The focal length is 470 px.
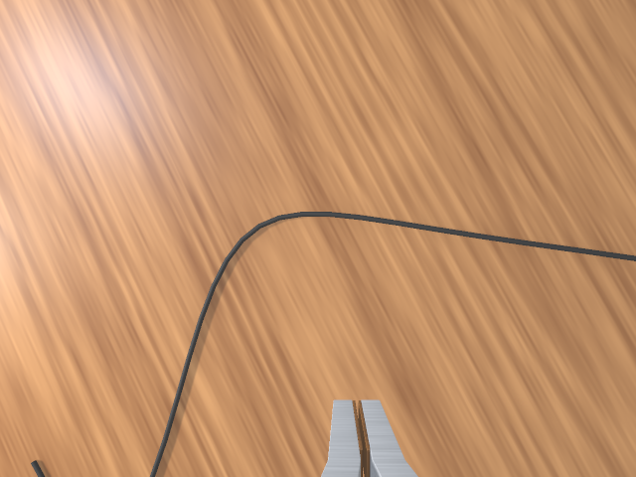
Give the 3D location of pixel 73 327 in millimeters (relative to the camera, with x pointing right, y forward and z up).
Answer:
(-151, 291, -55)

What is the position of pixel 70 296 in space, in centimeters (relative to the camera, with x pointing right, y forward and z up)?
(-15.4, 29.2, -3.6)

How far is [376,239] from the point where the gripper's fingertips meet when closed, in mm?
157

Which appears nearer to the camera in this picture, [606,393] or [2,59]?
[606,393]

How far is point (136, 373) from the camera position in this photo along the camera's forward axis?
28.6 centimetres

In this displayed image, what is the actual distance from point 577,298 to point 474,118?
12.0 centimetres

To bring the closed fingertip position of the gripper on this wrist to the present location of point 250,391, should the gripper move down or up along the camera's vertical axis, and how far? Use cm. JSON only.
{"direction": "down", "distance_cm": 4.0}

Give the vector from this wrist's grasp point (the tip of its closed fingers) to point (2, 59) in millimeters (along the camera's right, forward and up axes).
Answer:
(-216, 172, 167)

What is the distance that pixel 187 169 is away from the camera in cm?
29.2

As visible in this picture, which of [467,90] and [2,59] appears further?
[2,59]

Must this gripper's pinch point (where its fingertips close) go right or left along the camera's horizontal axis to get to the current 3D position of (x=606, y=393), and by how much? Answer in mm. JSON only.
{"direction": "right", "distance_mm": 152}

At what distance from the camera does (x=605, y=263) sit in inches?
10.63

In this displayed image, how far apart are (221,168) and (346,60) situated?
0.333 ft

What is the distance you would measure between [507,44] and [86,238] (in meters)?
0.283

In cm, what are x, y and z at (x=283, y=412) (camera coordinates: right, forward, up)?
(-2.0, 27.8, -10.3)

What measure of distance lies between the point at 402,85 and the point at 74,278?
235 mm

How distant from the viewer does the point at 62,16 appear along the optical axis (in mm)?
304

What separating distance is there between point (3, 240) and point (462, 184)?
0.942ft

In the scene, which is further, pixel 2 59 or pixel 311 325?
pixel 2 59

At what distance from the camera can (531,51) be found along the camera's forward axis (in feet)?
0.920

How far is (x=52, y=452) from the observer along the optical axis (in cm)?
28.7

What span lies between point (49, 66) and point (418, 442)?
1.072ft

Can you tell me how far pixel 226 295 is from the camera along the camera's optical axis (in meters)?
0.285

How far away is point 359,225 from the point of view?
0.282m

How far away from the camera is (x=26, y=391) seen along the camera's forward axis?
29.1 cm
